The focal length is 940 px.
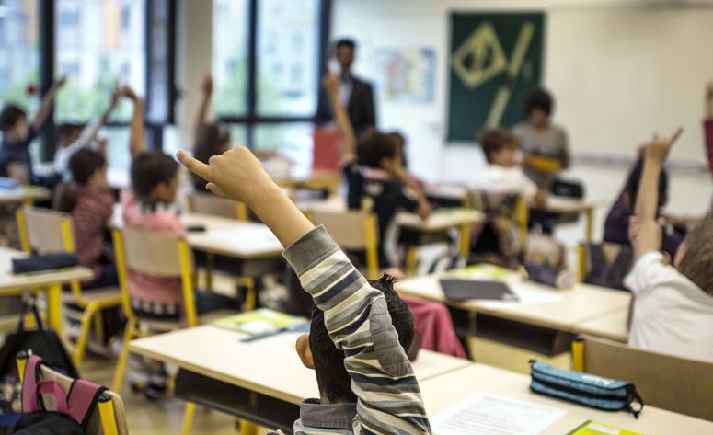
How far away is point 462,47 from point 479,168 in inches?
48.1

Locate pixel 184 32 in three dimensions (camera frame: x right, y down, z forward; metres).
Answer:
(-1.52, -1.63, 8.30)

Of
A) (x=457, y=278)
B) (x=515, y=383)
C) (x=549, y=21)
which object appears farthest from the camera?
(x=549, y=21)

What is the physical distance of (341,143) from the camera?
24.3 feet

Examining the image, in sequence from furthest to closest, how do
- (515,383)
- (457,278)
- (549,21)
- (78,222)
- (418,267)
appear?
(549,21) > (418,267) > (78,222) > (457,278) > (515,383)

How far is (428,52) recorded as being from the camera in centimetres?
967

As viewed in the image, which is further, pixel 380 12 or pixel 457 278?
pixel 380 12

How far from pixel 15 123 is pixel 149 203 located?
2.48 m

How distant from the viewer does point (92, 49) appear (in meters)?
8.15

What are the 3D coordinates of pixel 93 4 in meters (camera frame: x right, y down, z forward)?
(-2.27, -1.84, 8.09)

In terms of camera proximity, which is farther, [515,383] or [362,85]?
[362,85]

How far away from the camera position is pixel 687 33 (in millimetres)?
7960

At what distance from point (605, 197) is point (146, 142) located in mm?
4196

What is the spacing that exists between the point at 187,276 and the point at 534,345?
1370 mm

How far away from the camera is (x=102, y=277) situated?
4346 mm

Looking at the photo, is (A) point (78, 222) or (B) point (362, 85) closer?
(A) point (78, 222)

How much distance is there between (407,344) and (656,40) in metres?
7.16

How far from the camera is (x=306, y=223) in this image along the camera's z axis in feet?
4.71

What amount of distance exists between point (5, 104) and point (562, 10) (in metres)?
4.95

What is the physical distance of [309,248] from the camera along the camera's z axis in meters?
1.42

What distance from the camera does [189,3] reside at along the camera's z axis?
27.1ft

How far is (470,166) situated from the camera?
31.1ft

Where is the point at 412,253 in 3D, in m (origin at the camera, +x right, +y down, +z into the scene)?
(0.33, 0.21, 5.63)
